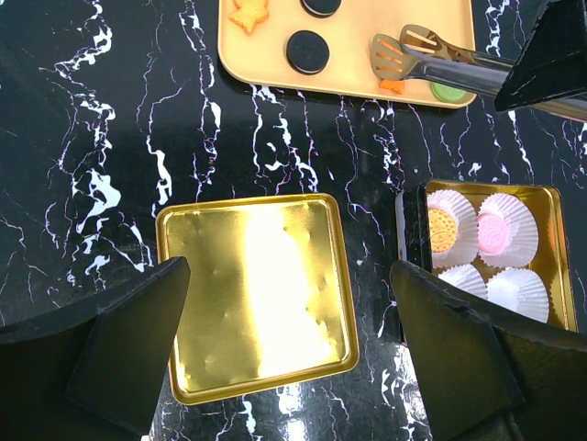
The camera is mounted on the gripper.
<question>distance from camera to point <360, 163>? (Unit: inches)</question>
<answer>15.3 in</answer>
<question>distance from camera to point <396, 163>? (Unit: inches)</question>
<answer>15.7 in</answer>
<question>distance from camera to point <337, 36>? (Unit: inches)</question>
<answer>15.8 in</answer>
<question>distance from camera to point <232, 369>? (Unit: inches)</question>
<answer>12.9 in</answer>
